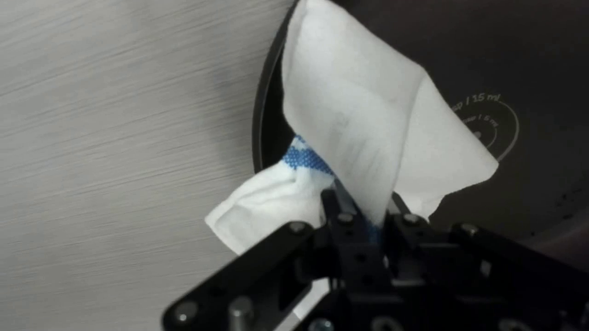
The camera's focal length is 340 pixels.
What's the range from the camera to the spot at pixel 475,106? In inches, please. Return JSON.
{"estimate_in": 9.5}
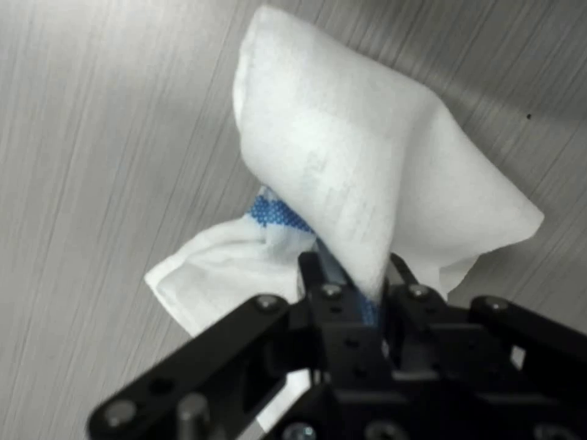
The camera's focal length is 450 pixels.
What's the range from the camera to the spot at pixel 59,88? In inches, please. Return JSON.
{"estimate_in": 8.0}
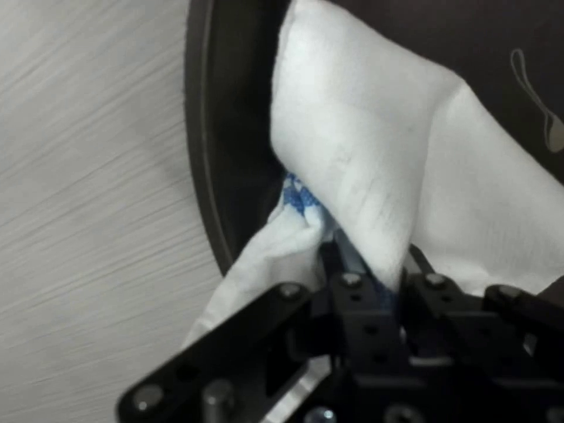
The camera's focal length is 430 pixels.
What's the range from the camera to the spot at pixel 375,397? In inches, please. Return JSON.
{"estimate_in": 3.0}
